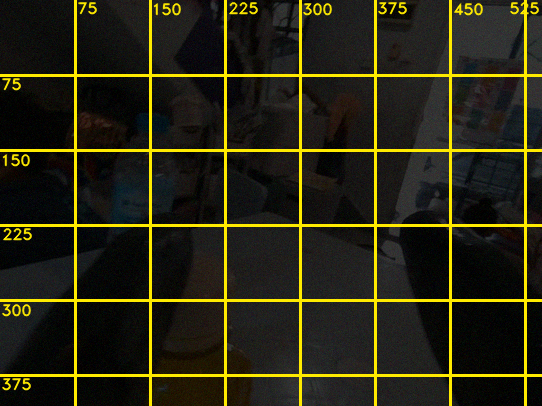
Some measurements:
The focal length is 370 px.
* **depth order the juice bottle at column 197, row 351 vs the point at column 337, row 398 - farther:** The point at column 337, row 398.
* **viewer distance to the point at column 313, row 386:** 342 mm.
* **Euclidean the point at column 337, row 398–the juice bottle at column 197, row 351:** 275 mm.
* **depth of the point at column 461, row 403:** 74 mm.
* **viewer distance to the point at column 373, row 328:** 466 mm.
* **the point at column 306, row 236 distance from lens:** 775 mm.
